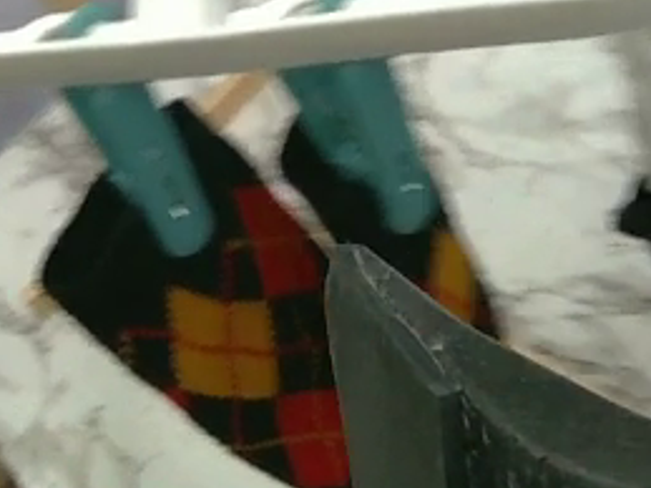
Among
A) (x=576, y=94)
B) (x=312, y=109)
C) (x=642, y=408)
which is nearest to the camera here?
(x=312, y=109)

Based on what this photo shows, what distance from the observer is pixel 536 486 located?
68 millimetres

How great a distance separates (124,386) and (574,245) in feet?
0.941

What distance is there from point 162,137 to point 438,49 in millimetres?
66

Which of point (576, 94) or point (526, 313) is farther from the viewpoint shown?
point (576, 94)

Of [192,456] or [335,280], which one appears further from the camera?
[192,456]

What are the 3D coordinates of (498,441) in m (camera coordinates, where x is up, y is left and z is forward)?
(-0.015, -0.013, 0.080)

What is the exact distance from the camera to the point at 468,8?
0.604 feet

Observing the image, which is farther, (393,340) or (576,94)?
(576,94)

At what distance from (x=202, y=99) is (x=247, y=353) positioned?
1.600 feet

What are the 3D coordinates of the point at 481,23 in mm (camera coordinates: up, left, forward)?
(41, -29, 186)

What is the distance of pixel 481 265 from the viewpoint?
61.3 cm

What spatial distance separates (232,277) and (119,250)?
31 mm

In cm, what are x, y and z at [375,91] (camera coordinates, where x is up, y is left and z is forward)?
(3.4, -1.1, 22.3)

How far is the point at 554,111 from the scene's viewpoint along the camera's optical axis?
662mm

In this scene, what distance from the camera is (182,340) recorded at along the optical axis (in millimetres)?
260

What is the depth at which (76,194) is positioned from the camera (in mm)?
731

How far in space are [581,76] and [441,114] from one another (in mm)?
94

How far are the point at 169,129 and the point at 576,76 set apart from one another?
50.1 centimetres

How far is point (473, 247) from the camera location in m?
0.621

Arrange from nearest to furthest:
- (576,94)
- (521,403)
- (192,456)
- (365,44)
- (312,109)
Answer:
(521,403) → (365,44) → (312,109) → (192,456) → (576,94)

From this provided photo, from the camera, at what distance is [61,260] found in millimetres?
247

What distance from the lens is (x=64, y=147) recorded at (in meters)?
0.765
